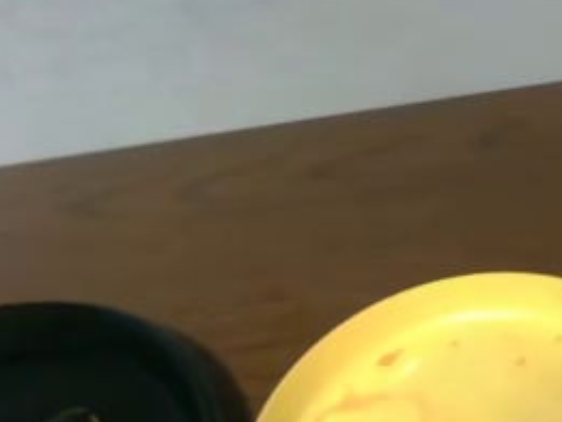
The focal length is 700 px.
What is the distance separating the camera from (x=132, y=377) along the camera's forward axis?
0.393 meters

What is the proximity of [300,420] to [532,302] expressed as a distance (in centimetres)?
12.0

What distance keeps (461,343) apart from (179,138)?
0.408 metres

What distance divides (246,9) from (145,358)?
31.6cm

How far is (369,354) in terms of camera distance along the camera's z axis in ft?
1.093

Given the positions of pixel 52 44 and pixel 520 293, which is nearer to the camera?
pixel 520 293

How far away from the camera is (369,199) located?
49.3cm

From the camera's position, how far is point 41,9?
2.062 ft

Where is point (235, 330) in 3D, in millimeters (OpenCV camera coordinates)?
(-23, 67, 410)

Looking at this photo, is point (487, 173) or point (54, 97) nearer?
point (487, 173)

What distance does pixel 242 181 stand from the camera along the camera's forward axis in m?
0.569

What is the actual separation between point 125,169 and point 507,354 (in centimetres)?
42.3

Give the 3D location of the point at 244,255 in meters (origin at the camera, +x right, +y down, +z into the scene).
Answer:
(-0.021, 0.029, 0.475)

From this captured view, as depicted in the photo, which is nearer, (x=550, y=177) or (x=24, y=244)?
(x=550, y=177)

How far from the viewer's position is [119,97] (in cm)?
65.9

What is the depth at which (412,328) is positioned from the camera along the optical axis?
33.5 cm

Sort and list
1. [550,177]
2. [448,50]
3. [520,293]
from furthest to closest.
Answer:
[448,50] > [550,177] > [520,293]

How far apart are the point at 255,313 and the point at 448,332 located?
0.425ft

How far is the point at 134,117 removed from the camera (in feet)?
2.188

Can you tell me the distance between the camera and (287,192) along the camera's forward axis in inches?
20.94

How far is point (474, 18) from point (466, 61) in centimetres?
3.8

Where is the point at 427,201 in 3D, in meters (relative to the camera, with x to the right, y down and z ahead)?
(0.100, -0.007, 0.469)

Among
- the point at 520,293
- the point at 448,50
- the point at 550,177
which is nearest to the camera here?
the point at 520,293
